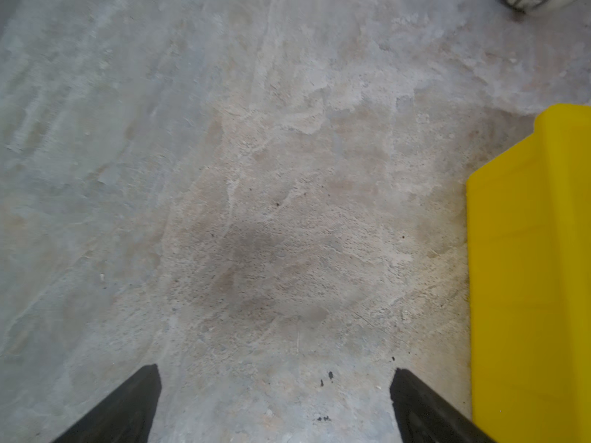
Operator: quick check: the yellow bin located at (554,199) left or right of the tool tip
Robot: right
Operator: Looking at the wrist camera feed, what's the up/down separation between the yellow bin located at (554,199) and the gripper's pointing line? Give it in mm. Leave out the unit. Positive means up.
Robot: 37
Operator: How far must I push the gripper forward so the fingertips line up with the yellow bin located at (554,199)? Give it in mm. Leave out the unit.
Robot: 73
